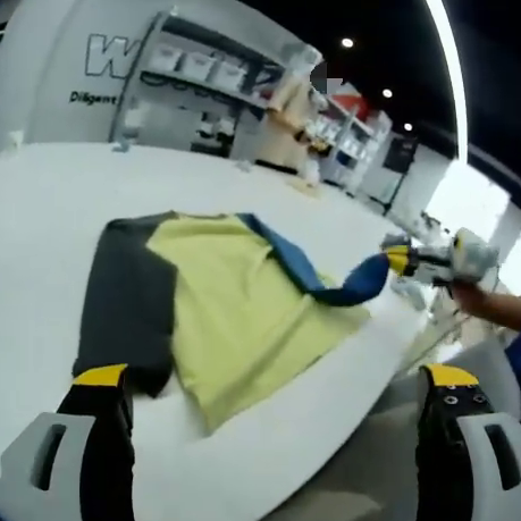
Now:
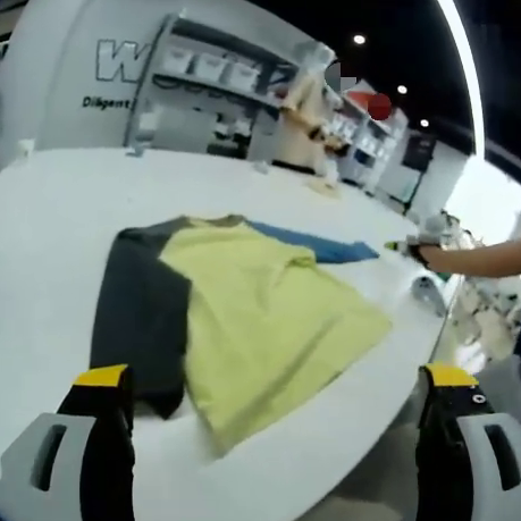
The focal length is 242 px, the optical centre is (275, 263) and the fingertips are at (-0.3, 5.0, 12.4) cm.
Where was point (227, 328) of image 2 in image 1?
[212, 312]
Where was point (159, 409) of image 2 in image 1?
[147, 389]
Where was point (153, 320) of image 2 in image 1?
[141, 304]
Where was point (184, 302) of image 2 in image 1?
[170, 288]
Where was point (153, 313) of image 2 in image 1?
[141, 298]
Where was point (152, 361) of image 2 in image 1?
[140, 343]
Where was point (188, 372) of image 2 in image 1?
[175, 352]
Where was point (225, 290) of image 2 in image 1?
[209, 277]
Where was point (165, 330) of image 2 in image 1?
[152, 314]
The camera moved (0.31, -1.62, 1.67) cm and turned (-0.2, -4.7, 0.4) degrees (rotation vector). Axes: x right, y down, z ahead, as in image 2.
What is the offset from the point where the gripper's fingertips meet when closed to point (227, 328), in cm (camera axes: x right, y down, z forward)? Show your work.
Match in image 1: (212, 312)
Lens distortion: too large to triangulate
Depth ≈ 27.2 cm
Right of the camera ≈ -5.6 cm
Down from the camera ≈ 7.6 cm
From the fingertips = (right, down, depth) - fingertips = (-5.6, 7.6, 27.2) - (-0.3, 5.0, 12.4) = (-5.3, 2.6, 14.8) cm
If I closed now, would that point be between the fingertips? no
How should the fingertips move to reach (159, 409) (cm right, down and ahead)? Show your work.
Match in image 1: (147, 389)
Lens distortion: too large to triangulate
Depth ≈ 16.5 cm
Right of the camera ≈ -10.2 cm
Down from the camera ≈ 12.8 cm
From the fingertips = (right, down, depth) - fingertips = (-10.2, 12.8, 16.5) - (-0.3, 5.0, 12.4) = (-9.9, 7.8, 4.1) cm
If I closed now, would that point be between the fingertips? no
